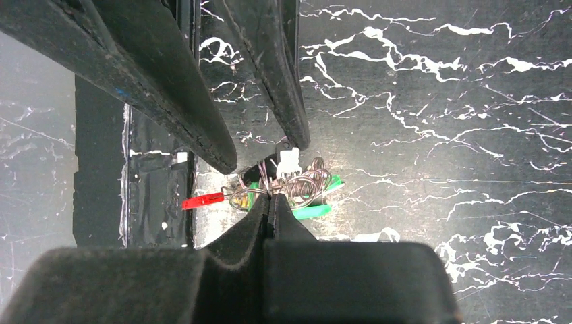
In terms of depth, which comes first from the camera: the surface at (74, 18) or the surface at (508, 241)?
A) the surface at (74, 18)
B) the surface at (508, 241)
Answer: A)
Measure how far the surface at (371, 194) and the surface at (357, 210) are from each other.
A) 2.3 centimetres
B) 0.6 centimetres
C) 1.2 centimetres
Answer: A)
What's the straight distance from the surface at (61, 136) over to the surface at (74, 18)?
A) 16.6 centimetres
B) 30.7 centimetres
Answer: B)
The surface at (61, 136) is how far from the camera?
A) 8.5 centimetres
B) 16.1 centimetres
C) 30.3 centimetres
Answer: C)
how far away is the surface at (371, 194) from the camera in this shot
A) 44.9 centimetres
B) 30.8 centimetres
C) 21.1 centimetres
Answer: B)
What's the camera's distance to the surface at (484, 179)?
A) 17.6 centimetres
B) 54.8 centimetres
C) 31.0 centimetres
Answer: C)
